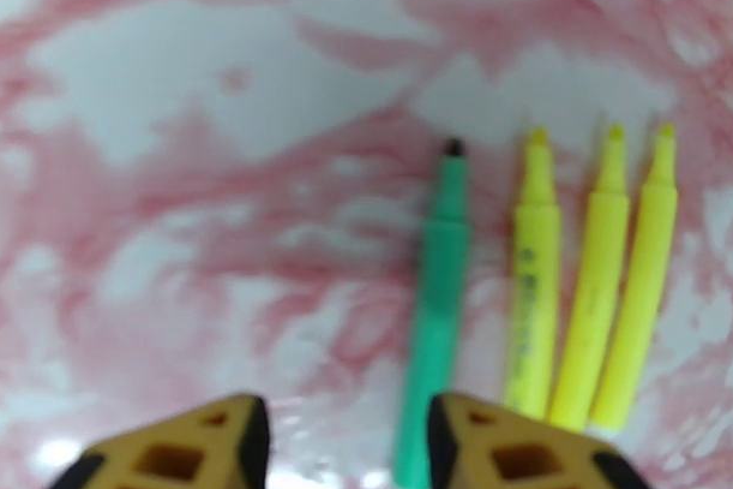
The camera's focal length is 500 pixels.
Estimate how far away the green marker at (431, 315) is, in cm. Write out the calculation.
Actual span ~ 1.5 cm
Edge pixels: (414, 313), (461, 319)
Span in the image = sqrt((461 - 414)**2 + (319 - 313)**2) = 47 px
Depth = focal length * actual span / span in the image = 500 * 1.5 / 47 = 16.0 cm
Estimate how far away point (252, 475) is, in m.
0.076
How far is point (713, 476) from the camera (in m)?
0.168
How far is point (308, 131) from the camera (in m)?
0.156
